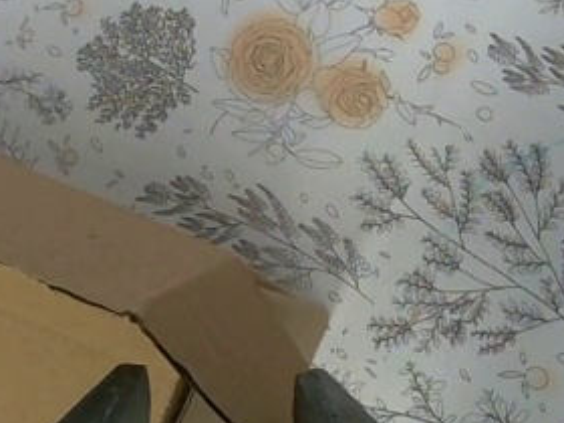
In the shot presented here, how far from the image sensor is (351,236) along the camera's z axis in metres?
0.373

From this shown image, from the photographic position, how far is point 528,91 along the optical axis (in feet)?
1.232

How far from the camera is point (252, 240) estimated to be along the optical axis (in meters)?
0.378

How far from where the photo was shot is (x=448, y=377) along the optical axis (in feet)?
1.167

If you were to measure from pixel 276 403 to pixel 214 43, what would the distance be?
264mm

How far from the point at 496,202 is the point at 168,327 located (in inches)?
9.76

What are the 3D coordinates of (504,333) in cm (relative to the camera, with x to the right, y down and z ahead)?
(8.9, 5.0, 35.7)

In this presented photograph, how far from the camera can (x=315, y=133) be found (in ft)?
1.262

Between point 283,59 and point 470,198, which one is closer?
point 470,198

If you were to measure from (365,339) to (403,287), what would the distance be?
0.027 meters

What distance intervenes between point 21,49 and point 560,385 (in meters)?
0.284

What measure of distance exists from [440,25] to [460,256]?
101 millimetres

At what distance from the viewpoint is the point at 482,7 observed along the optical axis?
386 mm

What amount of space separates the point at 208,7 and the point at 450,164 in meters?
0.131

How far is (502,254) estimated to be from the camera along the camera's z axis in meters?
0.363

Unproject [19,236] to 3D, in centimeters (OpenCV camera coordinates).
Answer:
(-5.1, 0.5, 16.5)

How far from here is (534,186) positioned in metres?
0.367

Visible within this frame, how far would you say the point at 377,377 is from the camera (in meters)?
0.360

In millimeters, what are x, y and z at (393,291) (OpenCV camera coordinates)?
(46, 34, 366)
